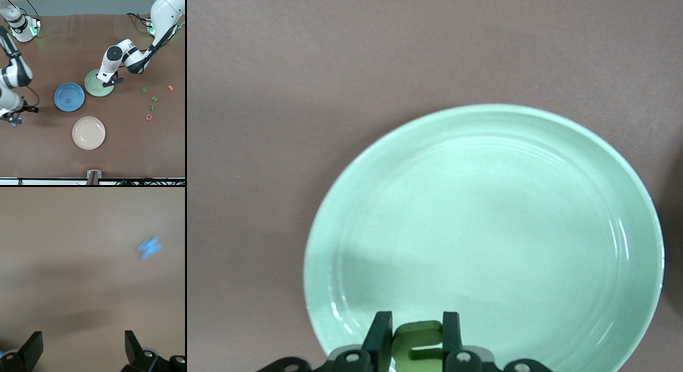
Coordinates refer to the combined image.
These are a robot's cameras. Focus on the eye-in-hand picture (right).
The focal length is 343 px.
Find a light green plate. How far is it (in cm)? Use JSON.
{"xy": [506, 230], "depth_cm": 20.3}
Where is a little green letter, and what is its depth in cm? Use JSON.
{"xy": [416, 347], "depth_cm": 14.8}
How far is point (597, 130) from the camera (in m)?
0.19
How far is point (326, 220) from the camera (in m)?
0.18
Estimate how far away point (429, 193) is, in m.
0.20
